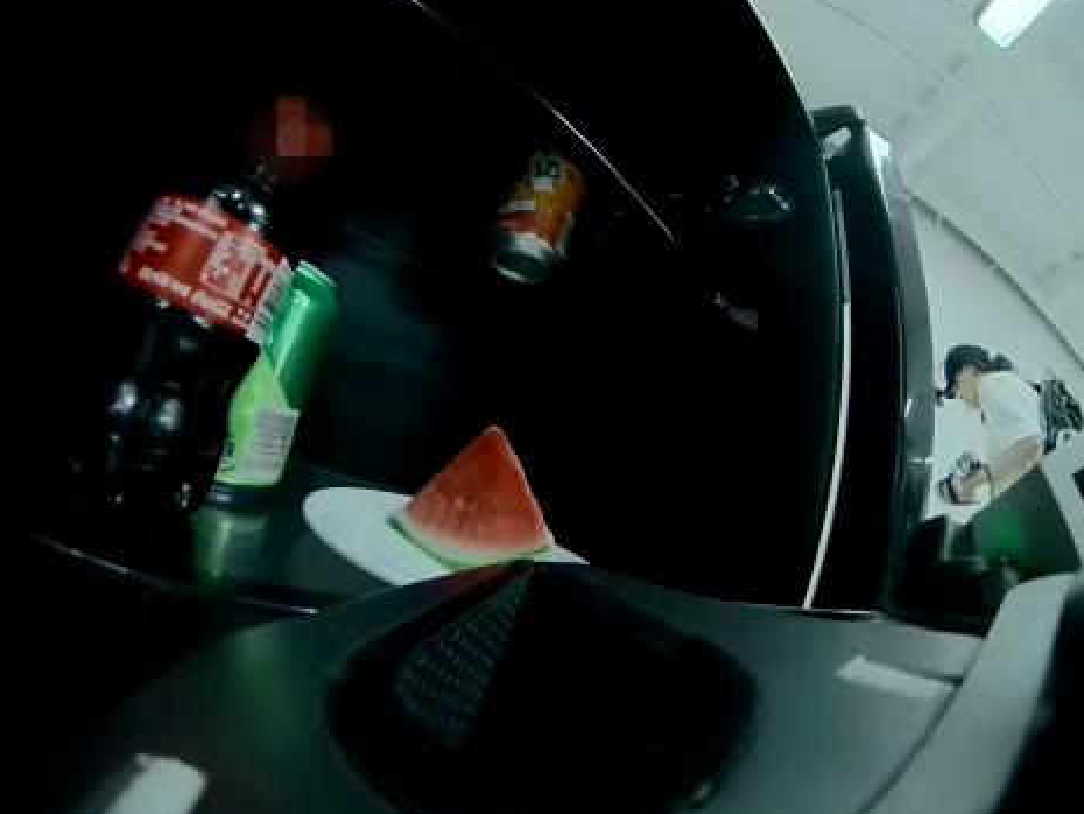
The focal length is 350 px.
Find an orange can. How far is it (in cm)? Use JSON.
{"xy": [542, 218], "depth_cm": 24.3}
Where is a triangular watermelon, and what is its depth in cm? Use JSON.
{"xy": [479, 504], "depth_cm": 15.5}
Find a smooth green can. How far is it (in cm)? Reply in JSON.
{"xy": [273, 388], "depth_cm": 14.1}
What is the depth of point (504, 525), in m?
0.154
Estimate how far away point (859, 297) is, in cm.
18.2
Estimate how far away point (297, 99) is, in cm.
10.2
